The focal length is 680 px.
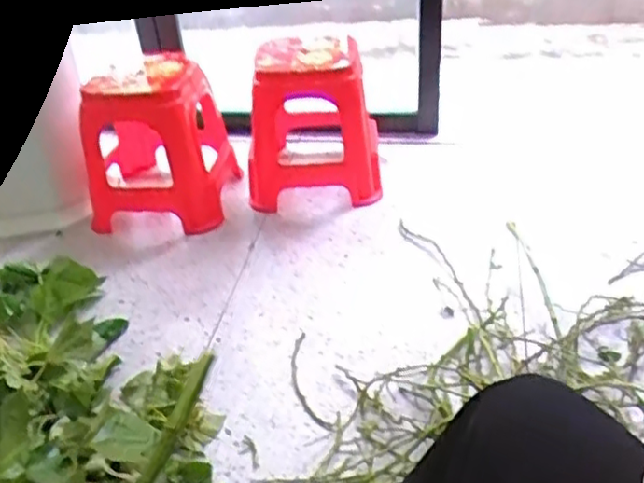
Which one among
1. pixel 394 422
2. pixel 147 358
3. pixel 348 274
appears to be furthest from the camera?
pixel 348 274

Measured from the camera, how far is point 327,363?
1230 millimetres

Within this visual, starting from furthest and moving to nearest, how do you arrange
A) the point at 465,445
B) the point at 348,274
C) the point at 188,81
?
the point at 188,81 → the point at 348,274 → the point at 465,445

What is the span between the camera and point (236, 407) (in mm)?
1180

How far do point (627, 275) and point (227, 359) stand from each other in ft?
2.731

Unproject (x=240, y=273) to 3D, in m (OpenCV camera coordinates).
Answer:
(-0.183, 0.072, 1.520)

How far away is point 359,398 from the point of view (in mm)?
1156

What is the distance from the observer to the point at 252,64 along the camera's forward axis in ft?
5.264

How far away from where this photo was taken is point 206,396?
1175mm

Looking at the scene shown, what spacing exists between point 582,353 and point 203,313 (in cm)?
73.4

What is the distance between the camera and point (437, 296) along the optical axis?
141.4 cm

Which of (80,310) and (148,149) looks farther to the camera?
(148,149)

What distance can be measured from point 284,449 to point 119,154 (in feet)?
3.630

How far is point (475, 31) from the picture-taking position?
107.02 inches

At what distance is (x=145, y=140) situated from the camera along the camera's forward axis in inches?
73.52

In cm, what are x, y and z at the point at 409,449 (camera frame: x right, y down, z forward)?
(13.6, 32.4, 105.4)

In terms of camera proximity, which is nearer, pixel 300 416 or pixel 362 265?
pixel 300 416

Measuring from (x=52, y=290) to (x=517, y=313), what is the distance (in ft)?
3.081

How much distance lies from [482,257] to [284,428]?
54.6cm

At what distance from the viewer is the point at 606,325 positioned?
126.3cm

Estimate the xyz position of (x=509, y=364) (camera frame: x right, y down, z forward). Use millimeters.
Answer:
(326, 214, 1182)

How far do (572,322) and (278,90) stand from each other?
0.805 m
